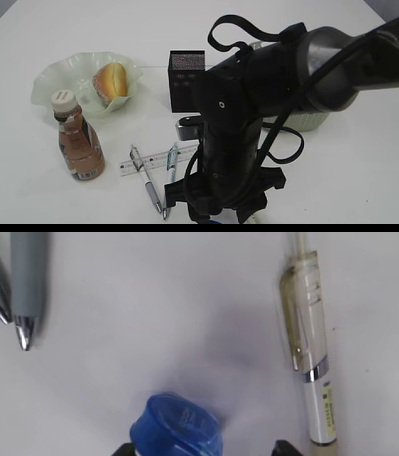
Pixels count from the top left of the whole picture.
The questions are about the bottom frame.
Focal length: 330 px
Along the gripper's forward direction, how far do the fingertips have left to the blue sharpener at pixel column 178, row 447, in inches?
0.3 in more.
